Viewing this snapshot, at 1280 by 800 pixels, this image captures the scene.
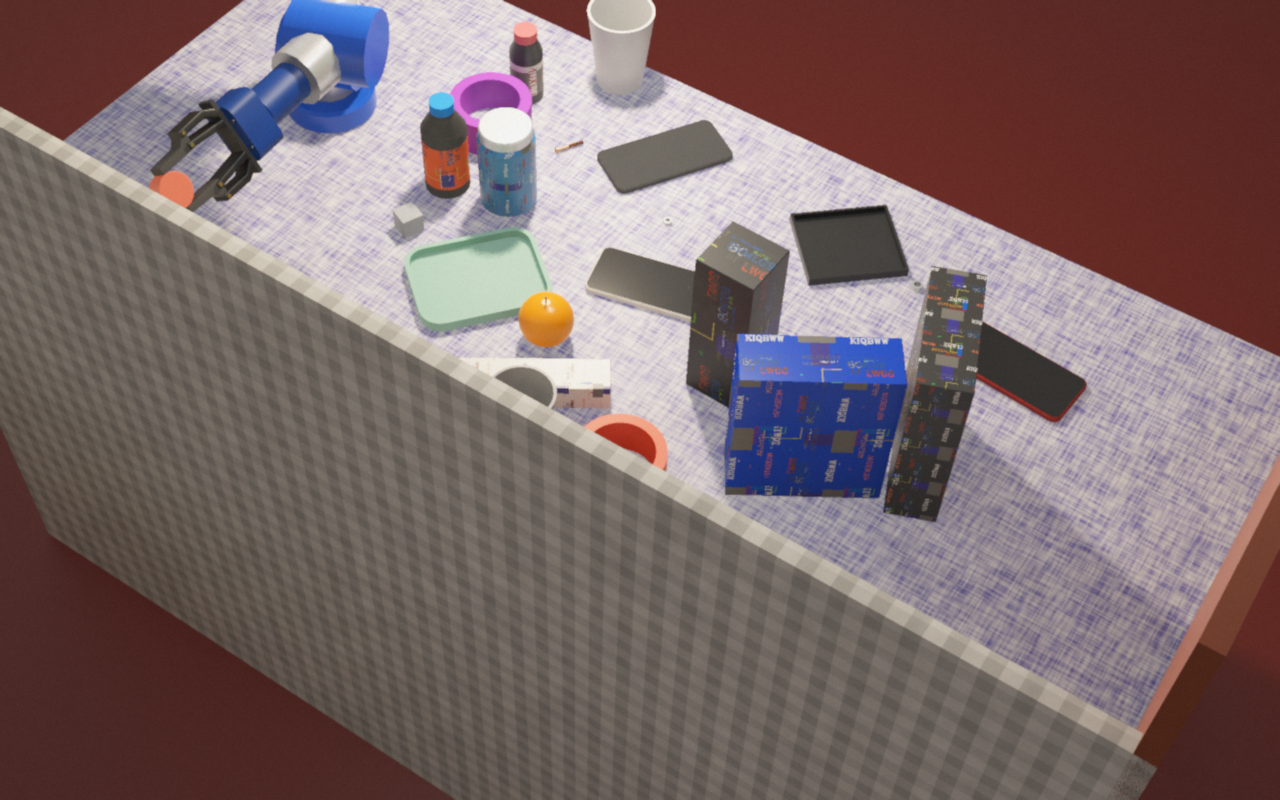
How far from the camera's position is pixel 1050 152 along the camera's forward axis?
303.8 cm

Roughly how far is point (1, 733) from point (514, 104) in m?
1.099

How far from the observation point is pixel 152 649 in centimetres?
235.9

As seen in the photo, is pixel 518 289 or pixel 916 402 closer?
pixel 916 402

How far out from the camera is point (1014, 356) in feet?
6.282

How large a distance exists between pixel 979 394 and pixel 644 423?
1.288 feet

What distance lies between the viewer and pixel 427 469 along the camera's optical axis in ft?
5.308

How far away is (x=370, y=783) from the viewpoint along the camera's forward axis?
2.244 m

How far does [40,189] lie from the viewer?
169.0 cm

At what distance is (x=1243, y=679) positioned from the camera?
2380mm

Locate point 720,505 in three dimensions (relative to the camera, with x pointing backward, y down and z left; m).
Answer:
(-1.392, 0.088, -0.067)

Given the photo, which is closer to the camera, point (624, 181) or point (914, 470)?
point (914, 470)

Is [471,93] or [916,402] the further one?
[471,93]

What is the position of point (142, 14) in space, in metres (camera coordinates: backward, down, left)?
(-3.201, -0.737, 0.952)

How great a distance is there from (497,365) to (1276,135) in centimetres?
186.9

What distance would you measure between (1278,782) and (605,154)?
1.249m

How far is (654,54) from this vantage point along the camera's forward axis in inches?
124.91
